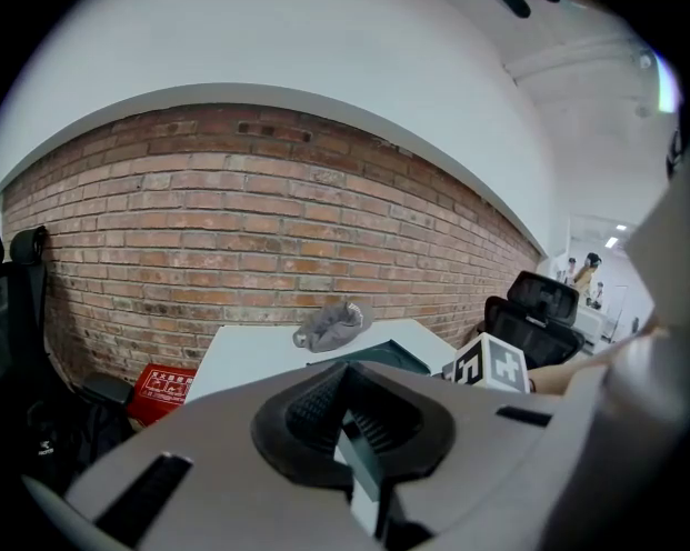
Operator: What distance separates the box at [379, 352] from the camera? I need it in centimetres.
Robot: The box at [379, 352] sits about 38.1 centimetres away.
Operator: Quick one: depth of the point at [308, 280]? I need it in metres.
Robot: About 0.551 metres.
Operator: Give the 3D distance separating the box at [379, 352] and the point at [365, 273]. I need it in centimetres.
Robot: Somewhere around 30.6 centimetres.
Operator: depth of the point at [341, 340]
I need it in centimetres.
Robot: Its depth is about 44.7 centimetres.
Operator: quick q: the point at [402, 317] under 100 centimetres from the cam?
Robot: yep
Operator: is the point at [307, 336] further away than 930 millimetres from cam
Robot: nope
